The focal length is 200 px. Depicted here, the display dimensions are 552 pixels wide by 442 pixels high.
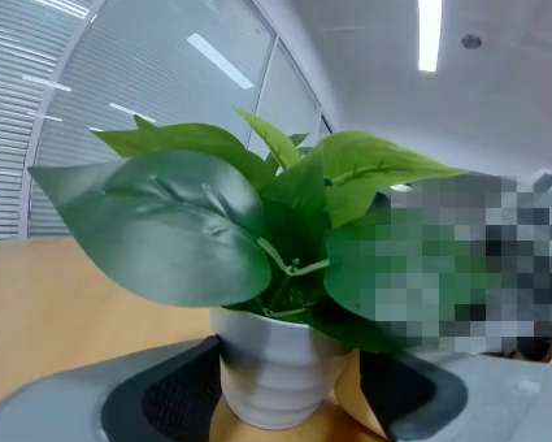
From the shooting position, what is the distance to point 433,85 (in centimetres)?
205.2

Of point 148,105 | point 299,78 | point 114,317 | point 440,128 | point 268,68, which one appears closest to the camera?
point 114,317

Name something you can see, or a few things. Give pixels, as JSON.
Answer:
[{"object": "white ribbed flower pot", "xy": [274, 369]}]

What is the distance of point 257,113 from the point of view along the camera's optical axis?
1.400m

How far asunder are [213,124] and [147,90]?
417 millimetres

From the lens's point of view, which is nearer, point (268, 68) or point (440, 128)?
point (268, 68)

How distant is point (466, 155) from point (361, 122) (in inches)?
72.10

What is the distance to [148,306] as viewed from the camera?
0.792 feet

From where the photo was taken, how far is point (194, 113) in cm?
96.3

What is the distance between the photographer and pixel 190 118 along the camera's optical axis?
3.117 feet

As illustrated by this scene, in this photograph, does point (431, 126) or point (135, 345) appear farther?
point (431, 126)

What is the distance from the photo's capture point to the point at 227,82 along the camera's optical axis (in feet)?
3.632

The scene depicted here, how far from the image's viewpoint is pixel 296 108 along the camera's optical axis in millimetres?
1882

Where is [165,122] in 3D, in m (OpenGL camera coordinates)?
(-0.523, 0.471, -0.841)

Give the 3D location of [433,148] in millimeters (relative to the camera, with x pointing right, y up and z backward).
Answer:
(2466, 1226, -2536)

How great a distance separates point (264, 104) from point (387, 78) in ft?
7.428

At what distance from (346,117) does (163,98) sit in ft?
10.898

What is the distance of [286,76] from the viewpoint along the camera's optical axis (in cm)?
163.7
